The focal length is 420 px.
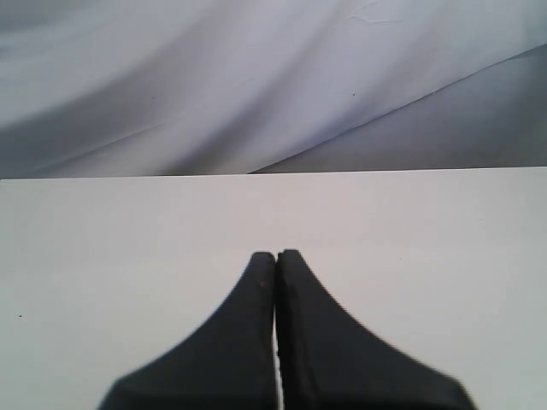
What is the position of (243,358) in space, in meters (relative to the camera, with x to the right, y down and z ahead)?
(-0.004, 0.026, 0.064)

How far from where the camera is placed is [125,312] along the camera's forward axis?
16.31 inches

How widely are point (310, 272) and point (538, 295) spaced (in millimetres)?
414

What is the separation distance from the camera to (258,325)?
0.253 ft

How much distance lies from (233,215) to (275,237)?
3.24 inches

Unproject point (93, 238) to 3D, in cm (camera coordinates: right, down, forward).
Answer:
(-22.7, 6.7, 54.0)

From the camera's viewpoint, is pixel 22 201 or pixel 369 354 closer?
pixel 369 354

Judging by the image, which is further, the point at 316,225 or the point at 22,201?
the point at 22,201

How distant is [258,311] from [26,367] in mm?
365

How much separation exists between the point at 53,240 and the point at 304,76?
562 millimetres

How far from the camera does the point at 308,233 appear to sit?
533 mm

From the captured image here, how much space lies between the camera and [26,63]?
0.851 meters

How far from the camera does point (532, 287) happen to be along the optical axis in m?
0.428

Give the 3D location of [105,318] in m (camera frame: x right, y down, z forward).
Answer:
(-0.160, 0.127, 0.408)

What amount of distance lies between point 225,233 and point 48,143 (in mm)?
581

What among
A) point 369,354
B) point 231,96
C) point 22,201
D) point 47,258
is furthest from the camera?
point 231,96

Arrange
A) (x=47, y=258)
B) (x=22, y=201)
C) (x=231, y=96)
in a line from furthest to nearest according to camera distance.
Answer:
(x=231, y=96) > (x=22, y=201) > (x=47, y=258)

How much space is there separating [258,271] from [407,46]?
2.807ft

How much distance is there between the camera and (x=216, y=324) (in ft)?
0.255

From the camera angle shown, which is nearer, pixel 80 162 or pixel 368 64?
pixel 368 64

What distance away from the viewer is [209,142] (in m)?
0.920

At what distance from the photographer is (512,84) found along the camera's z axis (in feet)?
2.907

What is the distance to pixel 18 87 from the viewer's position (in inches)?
34.03
